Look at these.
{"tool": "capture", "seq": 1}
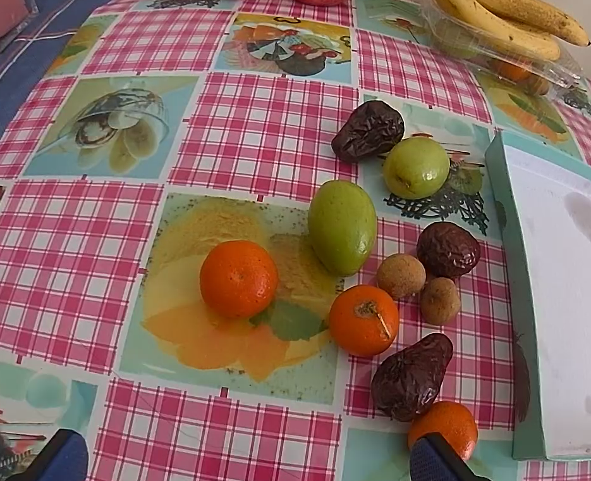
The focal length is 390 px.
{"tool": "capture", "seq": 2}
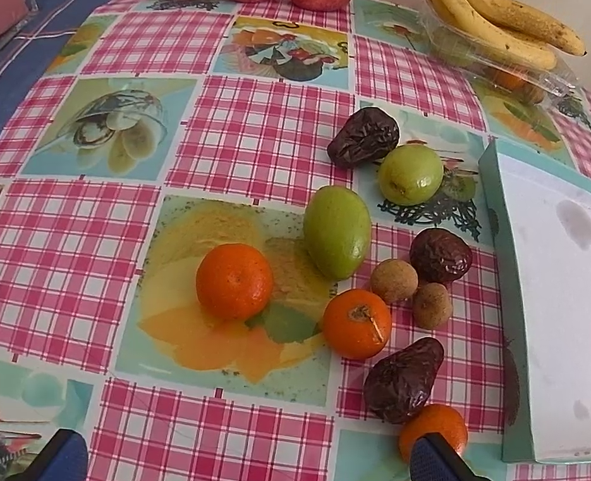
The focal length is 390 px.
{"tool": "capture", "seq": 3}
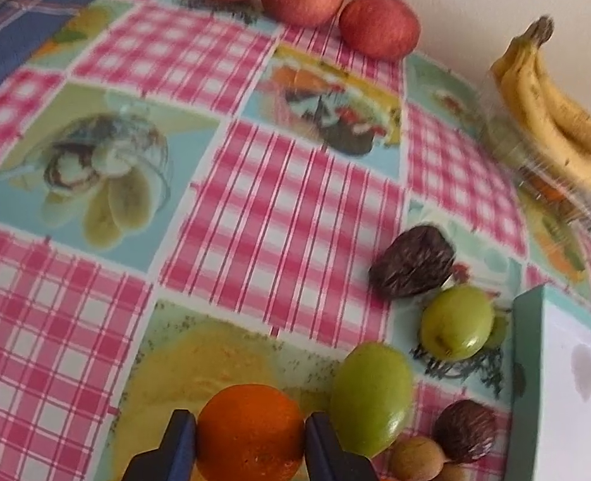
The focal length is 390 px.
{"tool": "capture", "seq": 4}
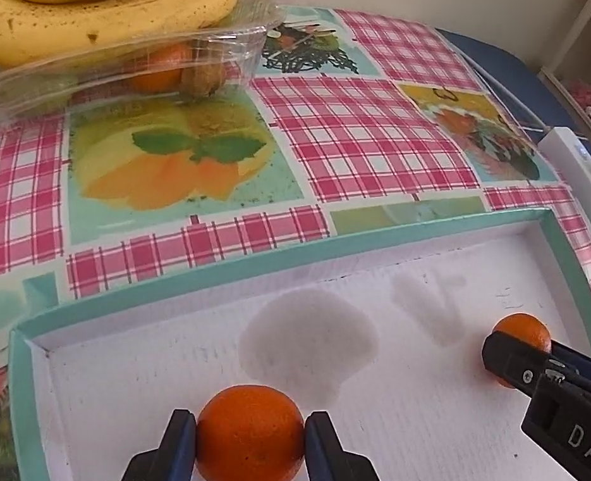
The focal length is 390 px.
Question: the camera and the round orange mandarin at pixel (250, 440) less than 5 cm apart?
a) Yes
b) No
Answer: b) No

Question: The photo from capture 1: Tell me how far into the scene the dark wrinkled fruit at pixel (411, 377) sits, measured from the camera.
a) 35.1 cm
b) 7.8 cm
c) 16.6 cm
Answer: c) 16.6 cm

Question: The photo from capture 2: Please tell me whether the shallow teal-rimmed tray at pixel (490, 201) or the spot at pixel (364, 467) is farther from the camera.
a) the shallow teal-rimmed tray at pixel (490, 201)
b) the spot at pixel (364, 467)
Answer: a) the shallow teal-rimmed tray at pixel (490, 201)

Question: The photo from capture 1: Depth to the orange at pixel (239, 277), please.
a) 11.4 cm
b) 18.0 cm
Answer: b) 18.0 cm

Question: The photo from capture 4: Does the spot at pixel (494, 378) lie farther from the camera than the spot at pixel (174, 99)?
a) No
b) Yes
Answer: a) No

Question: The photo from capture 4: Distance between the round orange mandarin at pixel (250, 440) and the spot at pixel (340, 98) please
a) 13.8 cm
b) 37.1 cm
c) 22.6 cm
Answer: c) 22.6 cm

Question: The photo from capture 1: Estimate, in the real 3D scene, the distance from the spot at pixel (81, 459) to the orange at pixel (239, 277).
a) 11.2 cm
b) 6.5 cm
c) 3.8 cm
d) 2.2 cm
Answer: a) 11.2 cm

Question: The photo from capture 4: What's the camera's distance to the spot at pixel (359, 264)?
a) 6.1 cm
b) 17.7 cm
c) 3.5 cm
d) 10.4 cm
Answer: b) 17.7 cm

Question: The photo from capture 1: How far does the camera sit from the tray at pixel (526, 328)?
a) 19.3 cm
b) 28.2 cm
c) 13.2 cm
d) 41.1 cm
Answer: a) 19.3 cm

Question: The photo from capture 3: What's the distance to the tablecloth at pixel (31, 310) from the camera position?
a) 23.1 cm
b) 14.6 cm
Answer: b) 14.6 cm

